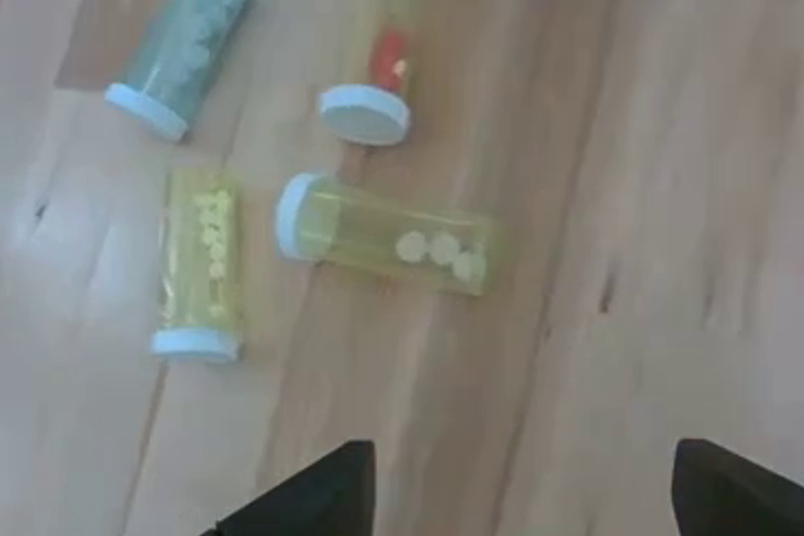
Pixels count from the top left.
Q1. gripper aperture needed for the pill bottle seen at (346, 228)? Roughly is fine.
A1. 0.02 m.

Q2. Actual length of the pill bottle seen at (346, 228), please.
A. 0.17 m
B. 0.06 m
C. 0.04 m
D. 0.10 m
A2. B.

